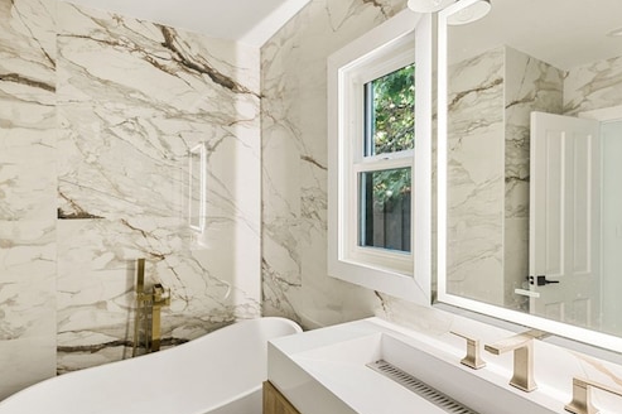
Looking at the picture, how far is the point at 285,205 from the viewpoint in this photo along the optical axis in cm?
225

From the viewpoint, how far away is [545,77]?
3.23 feet

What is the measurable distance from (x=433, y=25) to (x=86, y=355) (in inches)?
93.9

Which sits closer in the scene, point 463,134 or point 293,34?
point 463,134

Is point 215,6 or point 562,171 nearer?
point 562,171

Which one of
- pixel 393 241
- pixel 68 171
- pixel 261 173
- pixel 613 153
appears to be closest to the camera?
pixel 613 153

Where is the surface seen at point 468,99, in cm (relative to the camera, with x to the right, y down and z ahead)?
(49, -34, 119)

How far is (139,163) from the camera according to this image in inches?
86.5

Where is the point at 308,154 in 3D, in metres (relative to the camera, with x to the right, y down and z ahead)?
(-0.02, -0.29, 2.01)

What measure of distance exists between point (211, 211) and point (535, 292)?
1903 millimetres

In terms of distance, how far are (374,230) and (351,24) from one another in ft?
3.12

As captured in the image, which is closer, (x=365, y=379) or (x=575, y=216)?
(x=575, y=216)

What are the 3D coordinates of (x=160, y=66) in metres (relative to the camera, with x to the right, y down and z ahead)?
(-0.95, -0.89, 2.28)

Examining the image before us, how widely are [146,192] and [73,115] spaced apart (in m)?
0.58

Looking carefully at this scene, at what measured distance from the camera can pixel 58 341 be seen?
1991 mm

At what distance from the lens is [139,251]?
220cm

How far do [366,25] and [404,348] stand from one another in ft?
4.32

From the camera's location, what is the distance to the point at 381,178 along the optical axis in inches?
63.4

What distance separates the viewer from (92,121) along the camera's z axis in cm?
208

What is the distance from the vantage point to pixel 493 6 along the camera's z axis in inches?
44.2

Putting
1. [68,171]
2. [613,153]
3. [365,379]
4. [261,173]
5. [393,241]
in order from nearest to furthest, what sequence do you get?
1. [613,153]
2. [365,379]
3. [393,241]
4. [68,171]
5. [261,173]

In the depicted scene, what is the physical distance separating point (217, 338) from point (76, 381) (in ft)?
2.47

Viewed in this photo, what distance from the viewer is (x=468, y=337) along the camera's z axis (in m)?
1.09
